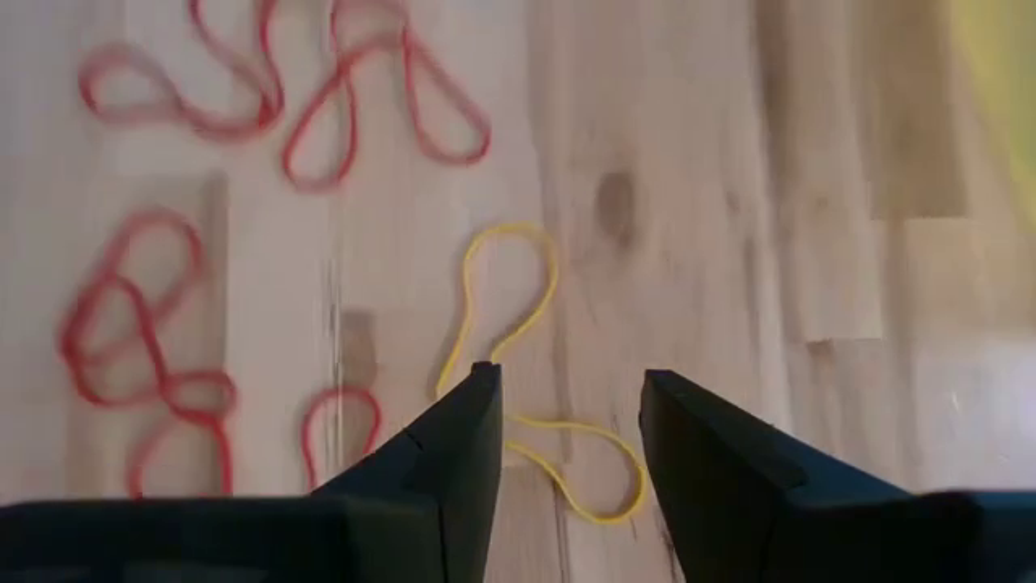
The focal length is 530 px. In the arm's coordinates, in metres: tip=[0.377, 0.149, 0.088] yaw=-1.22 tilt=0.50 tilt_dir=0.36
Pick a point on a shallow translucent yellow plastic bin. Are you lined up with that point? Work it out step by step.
Shallow translucent yellow plastic bin: at (1001, 57)
Going straight down, the gripper lands at: (556, 375)
Gap right in the picture ≈ 0.194 m
Gap up in the picture ≈ 0.138 m
Picture right, in the arm's axes = (cos(yaw), sin(yaw)) = (cos(-1.22), sin(-1.22)) = (0.344, -0.939)
Picture up, in the arm's axes = (-sin(yaw), cos(yaw)) = (0.939, 0.344)
Move = gap right × picture right + gap up × picture up = 0.194 × (0.344, -0.939) + 0.138 × (0.939, 0.344) = (0.196, -0.135) m
Target = tip + move = (0.377, 0.149) + (0.196, -0.135) = (0.573, 0.014) m
Distance to move = √(0.196² + (-0.135)²) = 0.238 m
Lined up (within 0.02 m)? 0.238 ≥ 0.02, so no
